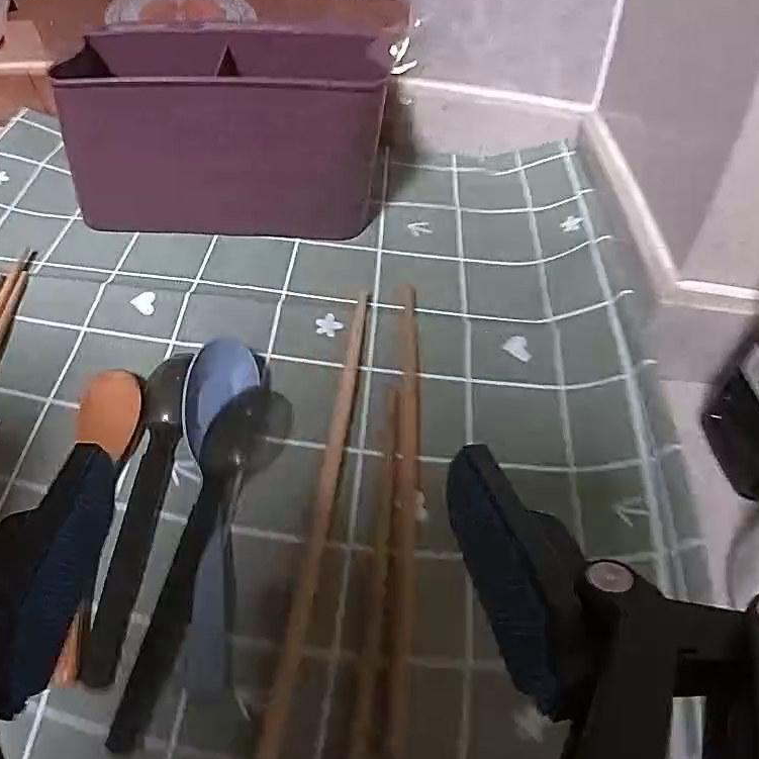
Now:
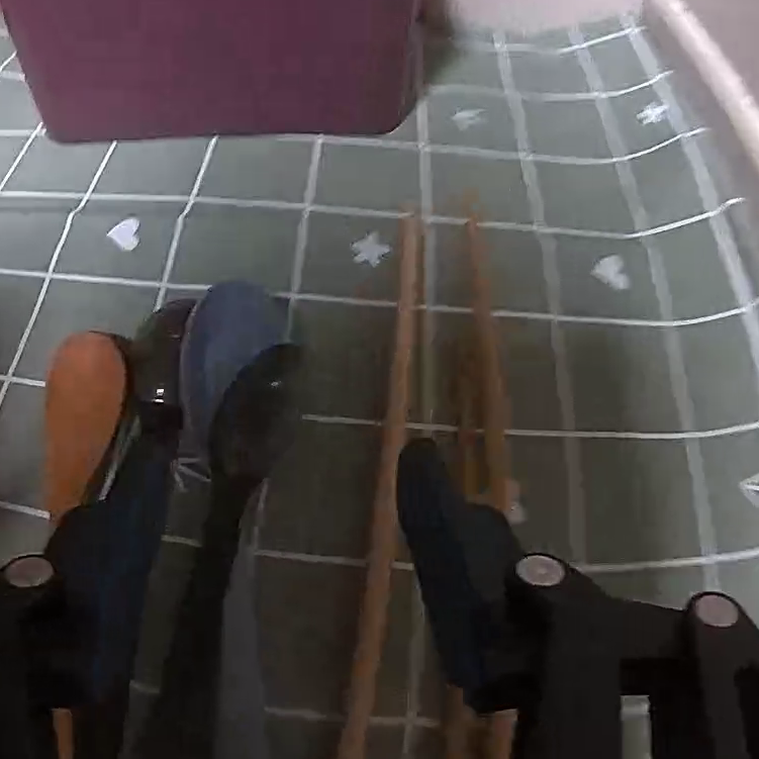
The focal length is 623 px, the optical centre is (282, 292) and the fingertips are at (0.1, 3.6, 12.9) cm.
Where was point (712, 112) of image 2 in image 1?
[618, 222]
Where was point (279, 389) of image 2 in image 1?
[252, 418]
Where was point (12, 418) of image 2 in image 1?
[51, 428]
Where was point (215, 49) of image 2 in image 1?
[222, 166]
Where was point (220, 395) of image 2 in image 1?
[210, 420]
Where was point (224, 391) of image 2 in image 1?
[212, 417]
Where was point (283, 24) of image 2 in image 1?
[274, 152]
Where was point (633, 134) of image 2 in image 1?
[552, 241]
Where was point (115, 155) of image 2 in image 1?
[138, 243]
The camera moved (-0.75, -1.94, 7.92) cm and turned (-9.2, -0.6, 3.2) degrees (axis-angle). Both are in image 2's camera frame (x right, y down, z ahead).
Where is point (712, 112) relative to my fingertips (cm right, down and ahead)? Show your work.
Same point in image 1: (618, 222)
Lens distortion: too large to triangulate
Depth by eye ≈ 23.9 cm
Right of the camera ≈ 20.8 cm
Down from the camera ≈ -8.7 cm
From the fingertips = (right, down, depth) − fingertips = (20.8, -8.7, 23.9) − (0.1, 3.6, 12.9) = (20.7, -12.3, 11.0) cm
Between the fingers? no
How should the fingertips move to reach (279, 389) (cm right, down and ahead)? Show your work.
Same point in image 1: (252, 418)
Lens distortion: small
Without the rotation = (252, 418) rotated by (9.2, 0.6, -3.2) degrees = (263, 318)
Shift in y = 318 − 389 = -71 px
Pixels from centre = 318 − 292 = 26 px
Depth = (focal length × move down − pixels from centre × move ahead) ÷ shift = (623 × (-1.94) − 26 × 7.92) ÷ (-71) = (-1208.62 − 205.92) ÷ (-71) = -1414.54 ÷ (-71) = 19.9 cm
Right of the camera = (x − centre x) × depth ÷ focal length = (279 − 282) × 19.9 ÷ 623 = -0.1 cm
Down from the camera = (y − centre y) × depth ÷ focal length = (389 − 292) × 19.9 ÷ 623 = 3.1 cm
From the fingertips = (right, down, depth) − fingertips = (-0.1, 3.1, 19.9) − (0.1, 3.6, 12.9) = (-0.2, -0.5, 7.0) cm
Between the fingers? no
